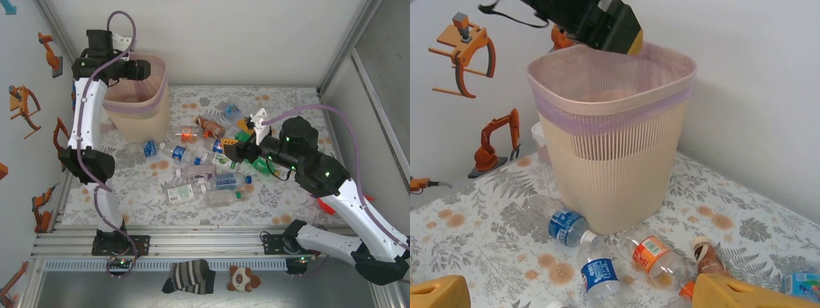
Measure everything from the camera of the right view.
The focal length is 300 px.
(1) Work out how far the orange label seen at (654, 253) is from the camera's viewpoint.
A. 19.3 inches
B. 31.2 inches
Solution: A
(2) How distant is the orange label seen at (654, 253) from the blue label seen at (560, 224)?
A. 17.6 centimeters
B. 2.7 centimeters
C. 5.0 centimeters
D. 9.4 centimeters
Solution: A
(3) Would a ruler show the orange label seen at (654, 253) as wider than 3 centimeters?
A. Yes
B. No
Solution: A
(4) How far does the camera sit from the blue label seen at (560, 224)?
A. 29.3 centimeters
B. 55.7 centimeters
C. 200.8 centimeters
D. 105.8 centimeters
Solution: B
